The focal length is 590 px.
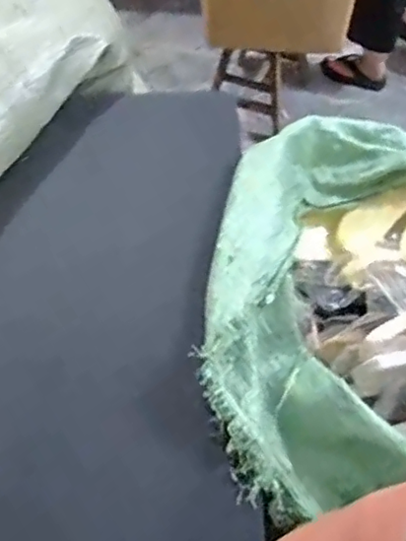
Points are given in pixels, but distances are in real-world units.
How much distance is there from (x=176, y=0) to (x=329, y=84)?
0.847 m

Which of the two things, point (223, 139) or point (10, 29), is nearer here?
point (10, 29)

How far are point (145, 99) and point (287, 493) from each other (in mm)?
660

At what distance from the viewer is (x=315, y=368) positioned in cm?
83.8

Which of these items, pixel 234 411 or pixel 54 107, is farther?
pixel 54 107

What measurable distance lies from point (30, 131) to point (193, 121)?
0.892 feet

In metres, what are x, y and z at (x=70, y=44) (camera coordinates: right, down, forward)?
(-0.212, -0.360, 0.927)

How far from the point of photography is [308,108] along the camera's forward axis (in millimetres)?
2078

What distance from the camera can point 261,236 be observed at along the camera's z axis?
0.836 m

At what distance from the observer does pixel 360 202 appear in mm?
1086

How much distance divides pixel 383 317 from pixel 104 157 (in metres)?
0.533

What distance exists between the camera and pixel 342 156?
3.478ft

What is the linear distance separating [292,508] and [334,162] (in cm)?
59.7

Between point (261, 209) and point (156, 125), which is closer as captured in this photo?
point (261, 209)

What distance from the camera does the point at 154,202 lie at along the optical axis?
1.022 meters

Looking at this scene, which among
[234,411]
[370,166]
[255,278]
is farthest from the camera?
[370,166]

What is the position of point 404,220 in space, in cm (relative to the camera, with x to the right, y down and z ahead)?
(37.7, -9.4, 107.5)

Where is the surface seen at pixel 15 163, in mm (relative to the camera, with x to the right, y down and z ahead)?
(-289, -169, 932)

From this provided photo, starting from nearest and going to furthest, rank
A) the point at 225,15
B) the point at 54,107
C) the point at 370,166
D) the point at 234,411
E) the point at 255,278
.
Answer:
1. the point at 234,411
2. the point at 255,278
3. the point at 54,107
4. the point at 370,166
5. the point at 225,15

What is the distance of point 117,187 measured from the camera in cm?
101.4

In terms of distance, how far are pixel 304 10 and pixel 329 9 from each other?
0.068 meters

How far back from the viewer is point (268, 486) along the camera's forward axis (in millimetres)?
690

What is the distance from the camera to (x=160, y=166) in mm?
1027
